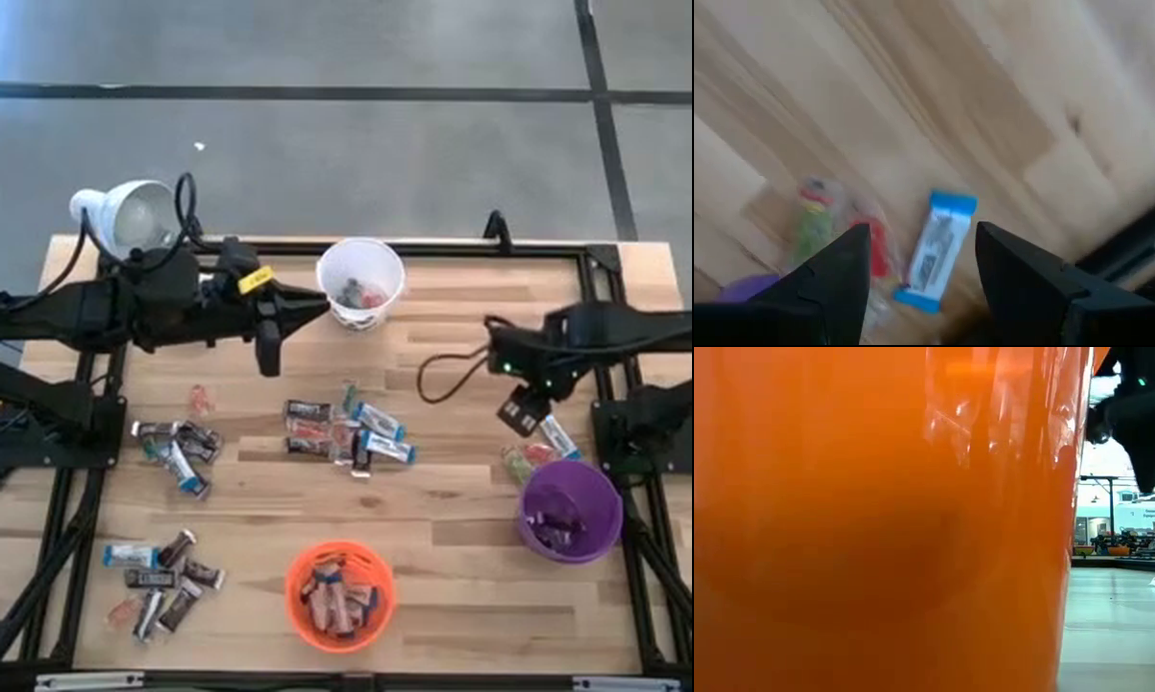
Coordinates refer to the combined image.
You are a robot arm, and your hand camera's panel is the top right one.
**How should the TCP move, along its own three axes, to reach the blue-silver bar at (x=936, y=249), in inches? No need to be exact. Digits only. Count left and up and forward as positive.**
[-1, -3, 4]

